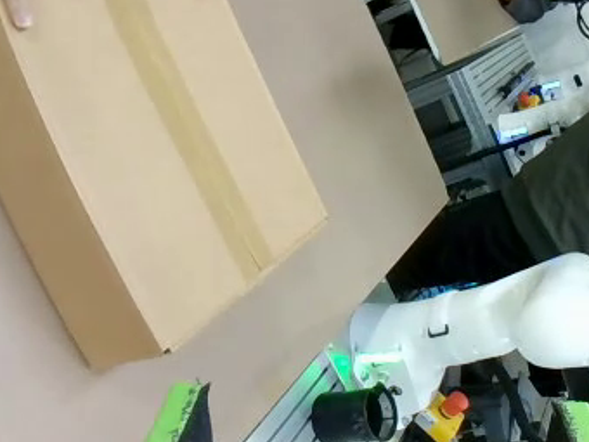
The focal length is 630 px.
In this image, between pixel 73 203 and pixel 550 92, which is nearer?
pixel 73 203

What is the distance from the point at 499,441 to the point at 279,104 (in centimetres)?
79.8

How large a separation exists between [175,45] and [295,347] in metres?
0.35

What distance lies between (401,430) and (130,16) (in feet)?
2.64

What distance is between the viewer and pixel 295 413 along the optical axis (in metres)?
0.87

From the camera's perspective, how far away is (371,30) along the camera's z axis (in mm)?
1034

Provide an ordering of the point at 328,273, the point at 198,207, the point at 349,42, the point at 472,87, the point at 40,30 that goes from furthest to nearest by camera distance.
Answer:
1. the point at 472,87
2. the point at 349,42
3. the point at 328,273
4. the point at 198,207
5. the point at 40,30

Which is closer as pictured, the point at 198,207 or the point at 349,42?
the point at 198,207

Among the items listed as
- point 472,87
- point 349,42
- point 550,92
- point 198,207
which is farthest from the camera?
point 550,92

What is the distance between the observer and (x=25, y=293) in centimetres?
46.9

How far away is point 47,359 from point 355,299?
17.14 inches

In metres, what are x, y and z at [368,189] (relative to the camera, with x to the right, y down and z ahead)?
(0.105, -0.045, 0.894)

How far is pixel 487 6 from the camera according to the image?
7.035ft

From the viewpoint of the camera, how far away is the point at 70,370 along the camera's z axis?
1.578 ft

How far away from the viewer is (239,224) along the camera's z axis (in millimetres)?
528

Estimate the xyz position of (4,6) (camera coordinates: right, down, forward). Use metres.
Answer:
(-0.206, -0.152, 0.395)

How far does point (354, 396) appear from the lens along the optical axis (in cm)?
87.7

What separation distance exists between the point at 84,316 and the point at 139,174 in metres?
0.12

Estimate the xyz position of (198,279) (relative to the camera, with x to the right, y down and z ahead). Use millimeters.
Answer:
(-74, 45, 478)

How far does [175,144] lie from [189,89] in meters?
0.06

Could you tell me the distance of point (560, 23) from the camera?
2.65 metres

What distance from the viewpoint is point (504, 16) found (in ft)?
7.49

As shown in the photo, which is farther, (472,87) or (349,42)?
(472,87)
